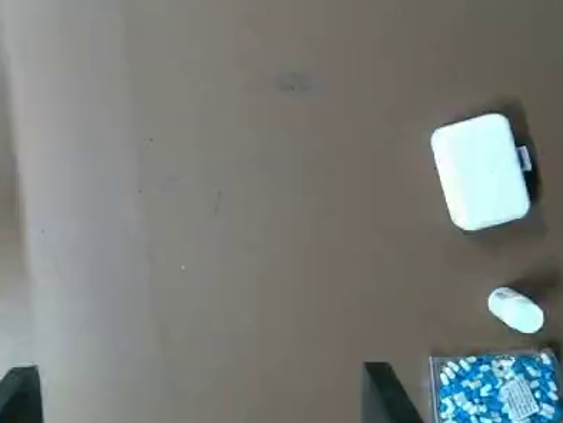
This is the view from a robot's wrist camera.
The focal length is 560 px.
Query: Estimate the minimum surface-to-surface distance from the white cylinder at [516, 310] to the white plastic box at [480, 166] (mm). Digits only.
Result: 70
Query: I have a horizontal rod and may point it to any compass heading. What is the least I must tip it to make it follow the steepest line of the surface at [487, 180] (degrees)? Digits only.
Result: 1
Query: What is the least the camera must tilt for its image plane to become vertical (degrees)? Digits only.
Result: 84
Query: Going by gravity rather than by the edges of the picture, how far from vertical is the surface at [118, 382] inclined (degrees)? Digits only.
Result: 90
